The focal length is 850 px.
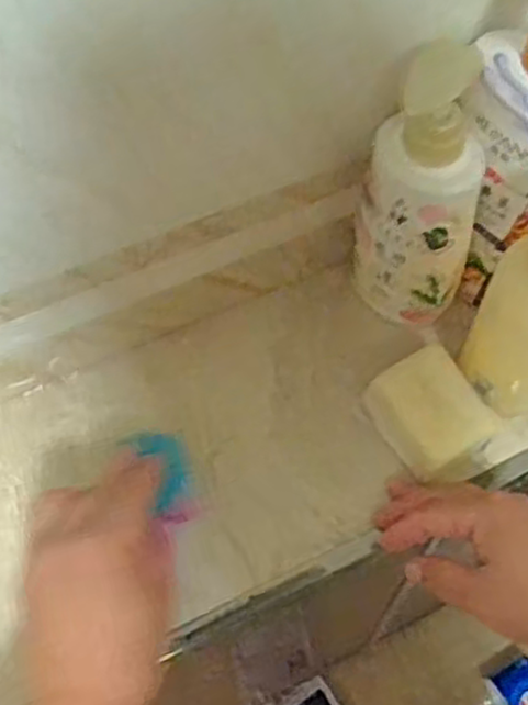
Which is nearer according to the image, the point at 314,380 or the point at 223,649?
the point at 314,380

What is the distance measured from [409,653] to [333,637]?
0.112 m

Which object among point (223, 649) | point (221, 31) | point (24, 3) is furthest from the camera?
point (223, 649)

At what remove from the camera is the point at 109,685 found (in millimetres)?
400

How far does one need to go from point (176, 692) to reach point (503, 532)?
904 mm

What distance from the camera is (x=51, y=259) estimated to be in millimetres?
483

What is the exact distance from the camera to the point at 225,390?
0.595 m

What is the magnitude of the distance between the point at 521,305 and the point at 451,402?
8.6 cm

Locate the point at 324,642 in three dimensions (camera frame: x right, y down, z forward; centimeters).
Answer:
(8.8, 41.9, 123.1)

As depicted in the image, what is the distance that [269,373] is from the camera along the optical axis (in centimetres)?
59.8

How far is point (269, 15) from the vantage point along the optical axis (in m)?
0.401

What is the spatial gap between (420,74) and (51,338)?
278 mm

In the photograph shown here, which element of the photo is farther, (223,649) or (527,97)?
(223,649)

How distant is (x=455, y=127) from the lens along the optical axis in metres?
0.465

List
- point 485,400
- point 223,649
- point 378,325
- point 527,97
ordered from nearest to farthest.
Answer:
point 527,97 → point 485,400 → point 378,325 → point 223,649

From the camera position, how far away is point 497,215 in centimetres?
52.1

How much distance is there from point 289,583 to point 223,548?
0.047 metres

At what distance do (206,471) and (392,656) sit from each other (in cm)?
77.2

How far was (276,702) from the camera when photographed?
1.200 metres

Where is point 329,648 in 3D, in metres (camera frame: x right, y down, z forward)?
(0.096, 0.427, 1.229)

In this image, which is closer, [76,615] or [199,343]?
[76,615]

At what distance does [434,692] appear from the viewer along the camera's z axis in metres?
1.188

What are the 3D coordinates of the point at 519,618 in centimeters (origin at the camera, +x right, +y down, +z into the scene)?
(13.4, 13.9, 43.9)
